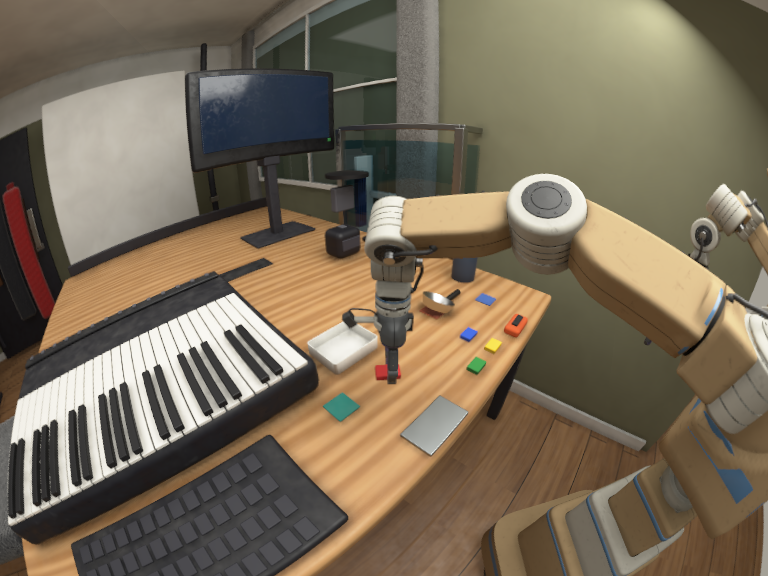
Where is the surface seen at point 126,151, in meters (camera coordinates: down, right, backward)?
(-1.177, -2.221, -1.666)

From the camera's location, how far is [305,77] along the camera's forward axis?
50.48 inches

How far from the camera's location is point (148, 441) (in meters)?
0.365

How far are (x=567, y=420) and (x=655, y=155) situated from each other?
1.394 metres

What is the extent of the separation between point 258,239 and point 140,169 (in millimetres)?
1686

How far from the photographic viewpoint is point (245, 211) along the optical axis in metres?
2.118

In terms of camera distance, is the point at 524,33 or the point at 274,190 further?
the point at 274,190

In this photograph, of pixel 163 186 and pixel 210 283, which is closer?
pixel 210 283

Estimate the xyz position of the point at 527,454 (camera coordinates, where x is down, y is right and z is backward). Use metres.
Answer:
(0.825, 0.711, -1.185)

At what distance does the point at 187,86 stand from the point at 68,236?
1.978 metres

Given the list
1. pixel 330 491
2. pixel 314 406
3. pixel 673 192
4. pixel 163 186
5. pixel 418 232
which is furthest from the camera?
pixel 163 186

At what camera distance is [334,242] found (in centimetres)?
123.8

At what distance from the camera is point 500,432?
1323 millimetres

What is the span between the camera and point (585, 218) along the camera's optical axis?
0.825 feet

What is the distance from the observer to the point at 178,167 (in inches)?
83.07

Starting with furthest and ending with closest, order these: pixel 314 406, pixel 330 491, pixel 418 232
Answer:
1. pixel 314 406
2. pixel 330 491
3. pixel 418 232

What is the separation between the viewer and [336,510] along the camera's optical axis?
384 millimetres

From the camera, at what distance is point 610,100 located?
0.729 m

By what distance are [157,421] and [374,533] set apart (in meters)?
0.975

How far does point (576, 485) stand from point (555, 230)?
1.447 meters

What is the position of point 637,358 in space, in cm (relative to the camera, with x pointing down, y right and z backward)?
(32.7, 117.6, -98.9)

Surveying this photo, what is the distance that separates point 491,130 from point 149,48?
3407mm

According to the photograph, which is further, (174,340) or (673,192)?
(673,192)
